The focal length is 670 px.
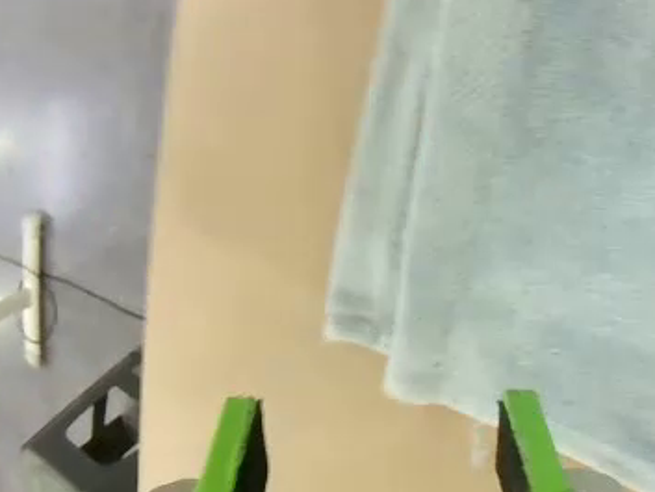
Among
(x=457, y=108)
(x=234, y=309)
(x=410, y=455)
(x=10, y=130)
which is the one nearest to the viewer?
(x=457, y=108)

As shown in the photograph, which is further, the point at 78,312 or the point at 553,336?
the point at 78,312

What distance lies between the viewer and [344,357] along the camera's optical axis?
0.239 metres

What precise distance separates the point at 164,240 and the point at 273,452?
0.321 feet

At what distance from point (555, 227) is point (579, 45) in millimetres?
53

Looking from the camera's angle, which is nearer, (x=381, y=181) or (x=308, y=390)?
(x=381, y=181)

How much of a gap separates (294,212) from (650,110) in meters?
0.121

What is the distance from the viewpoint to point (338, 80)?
0.682 feet

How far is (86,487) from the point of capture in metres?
1.297

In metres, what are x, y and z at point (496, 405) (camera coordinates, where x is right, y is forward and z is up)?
(0.055, 0.213, -0.053)

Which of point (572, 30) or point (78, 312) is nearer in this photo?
point (572, 30)

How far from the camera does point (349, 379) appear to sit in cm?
24.1

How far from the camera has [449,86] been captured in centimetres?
18.9

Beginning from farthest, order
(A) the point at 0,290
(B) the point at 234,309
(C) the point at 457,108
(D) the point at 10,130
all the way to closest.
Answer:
(A) the point at 0,290, (D) the point at 10,130, (B) the point at 234,309, (C) the point at 457,108

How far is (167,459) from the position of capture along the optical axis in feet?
1.020

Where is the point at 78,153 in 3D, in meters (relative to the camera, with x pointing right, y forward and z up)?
(-0.621, 1.593, 0.229)

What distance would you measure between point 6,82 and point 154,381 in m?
1.664

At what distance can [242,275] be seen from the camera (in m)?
0.251

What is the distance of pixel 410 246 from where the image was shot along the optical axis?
0.211m

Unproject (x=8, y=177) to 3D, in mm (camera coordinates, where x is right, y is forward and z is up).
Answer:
(-917, 1781, 195)

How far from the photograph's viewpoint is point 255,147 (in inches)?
9.12

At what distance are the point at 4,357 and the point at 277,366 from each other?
2147mm

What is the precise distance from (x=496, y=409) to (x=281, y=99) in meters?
0.125
